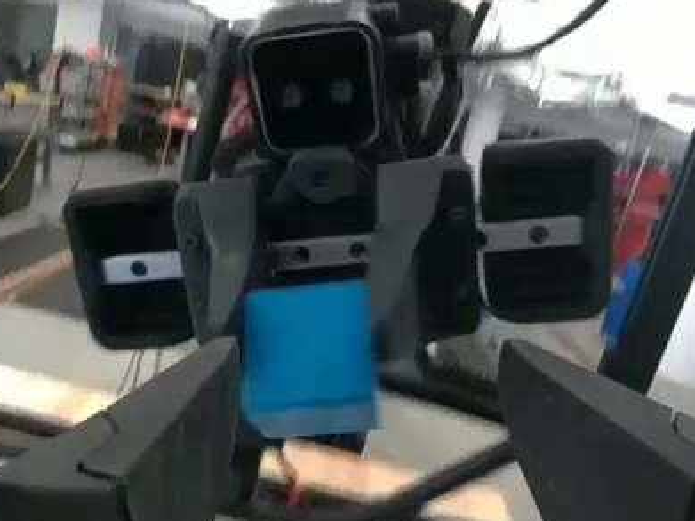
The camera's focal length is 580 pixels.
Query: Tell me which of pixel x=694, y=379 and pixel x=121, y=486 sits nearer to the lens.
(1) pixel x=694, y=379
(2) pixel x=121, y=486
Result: (2) pixel x=121, y=486
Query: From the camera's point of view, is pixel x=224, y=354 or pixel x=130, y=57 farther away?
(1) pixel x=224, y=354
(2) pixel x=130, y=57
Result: (2) pixel x=130, y=57
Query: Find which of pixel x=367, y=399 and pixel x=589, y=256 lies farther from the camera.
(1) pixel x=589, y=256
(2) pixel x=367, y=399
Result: (1) pixel x=589, y=256
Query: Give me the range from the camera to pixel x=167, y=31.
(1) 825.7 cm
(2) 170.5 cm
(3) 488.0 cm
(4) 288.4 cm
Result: (3) 488.0 cm
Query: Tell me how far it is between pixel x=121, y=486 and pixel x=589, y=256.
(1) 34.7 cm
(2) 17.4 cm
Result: (2) 17.4 cm
